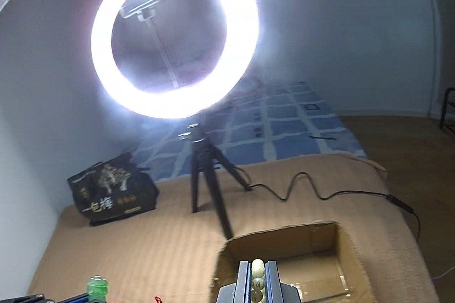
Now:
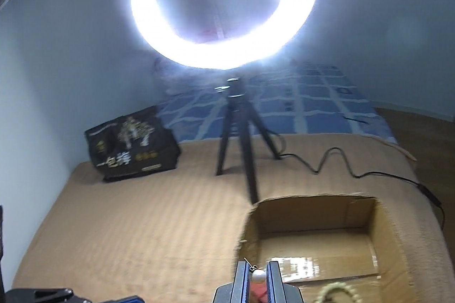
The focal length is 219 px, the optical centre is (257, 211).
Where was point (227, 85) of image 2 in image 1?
[188, 131]
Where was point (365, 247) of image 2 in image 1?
[334, 268]
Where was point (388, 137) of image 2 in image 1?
[357, 150]
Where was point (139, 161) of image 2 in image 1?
[121, 205]
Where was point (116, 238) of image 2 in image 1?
[108, 281]
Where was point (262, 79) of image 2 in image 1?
[232, 104]
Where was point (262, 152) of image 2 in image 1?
[233, 185]
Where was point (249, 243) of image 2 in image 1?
[223, 278]
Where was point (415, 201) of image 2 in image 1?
[384, 213]
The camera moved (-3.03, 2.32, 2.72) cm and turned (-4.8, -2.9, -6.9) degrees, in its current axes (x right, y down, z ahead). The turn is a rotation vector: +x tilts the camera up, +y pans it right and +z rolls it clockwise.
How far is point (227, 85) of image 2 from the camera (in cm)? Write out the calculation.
Match in image 1: (188, 131)
Lens distortion: too large to triangulate
Estimated depth ≈ 28.0 cm
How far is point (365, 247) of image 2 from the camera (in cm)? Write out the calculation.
Match in image 1: (334, 268)
Lens distortion: too large to triangulate
Estimated depth ≈ 26.6 cm
